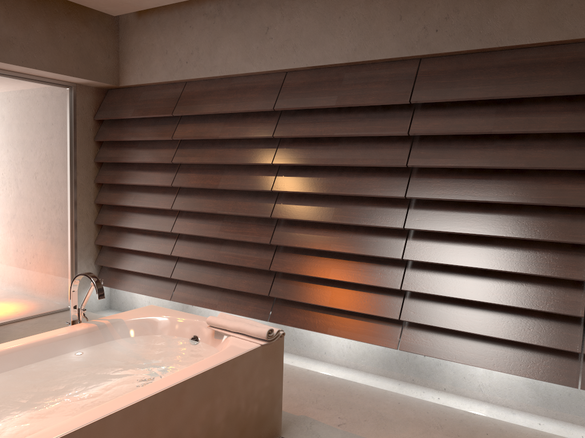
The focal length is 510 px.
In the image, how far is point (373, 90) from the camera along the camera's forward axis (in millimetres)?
3184

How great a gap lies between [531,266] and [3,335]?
12.0 ft

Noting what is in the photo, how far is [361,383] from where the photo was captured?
10.7 feet

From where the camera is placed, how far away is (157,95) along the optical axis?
4269 mm

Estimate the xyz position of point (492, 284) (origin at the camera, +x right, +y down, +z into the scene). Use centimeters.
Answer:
(113, 37, 287)

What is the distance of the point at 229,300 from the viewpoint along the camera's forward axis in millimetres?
3902

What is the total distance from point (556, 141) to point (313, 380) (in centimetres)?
194

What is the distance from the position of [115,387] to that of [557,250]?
2.28 meters

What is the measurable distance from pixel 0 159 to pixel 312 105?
2488mm

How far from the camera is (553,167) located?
2624 mm

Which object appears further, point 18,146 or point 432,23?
point 18,146

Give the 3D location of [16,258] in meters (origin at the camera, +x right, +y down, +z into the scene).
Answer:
(-2.23, 0.32, 4.10)

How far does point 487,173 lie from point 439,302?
816 mm

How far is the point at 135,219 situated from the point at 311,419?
2532 millimetres

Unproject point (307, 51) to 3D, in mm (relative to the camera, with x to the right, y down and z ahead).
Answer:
(103, -1142, 3451)

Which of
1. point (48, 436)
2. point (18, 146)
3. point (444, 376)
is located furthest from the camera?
point (18, 146)

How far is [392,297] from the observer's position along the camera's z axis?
10.5 feet

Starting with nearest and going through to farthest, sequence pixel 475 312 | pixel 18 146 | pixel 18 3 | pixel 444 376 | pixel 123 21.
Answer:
pixel 475 312, pixel 444 376, pixel 18 3, pixel 18 146, pixel 123 21

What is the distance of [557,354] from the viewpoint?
8.97 ft

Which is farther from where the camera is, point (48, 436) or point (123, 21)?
point (123, 21)

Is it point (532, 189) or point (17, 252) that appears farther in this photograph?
point (17, 252)

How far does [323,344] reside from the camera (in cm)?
363

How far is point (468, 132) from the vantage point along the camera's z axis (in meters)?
2.84
